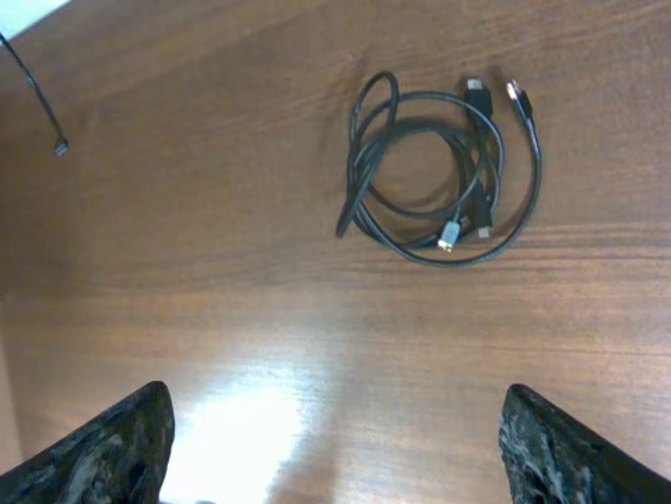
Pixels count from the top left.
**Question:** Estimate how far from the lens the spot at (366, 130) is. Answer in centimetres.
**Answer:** 43.6 cm

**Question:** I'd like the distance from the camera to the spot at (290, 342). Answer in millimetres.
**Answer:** 510 mm

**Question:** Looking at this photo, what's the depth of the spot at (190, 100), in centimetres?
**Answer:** 54.4 cm

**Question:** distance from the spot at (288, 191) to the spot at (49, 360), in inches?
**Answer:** 22.7 in

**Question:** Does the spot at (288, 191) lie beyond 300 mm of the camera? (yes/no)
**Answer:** yes

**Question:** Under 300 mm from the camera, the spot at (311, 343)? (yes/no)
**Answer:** no

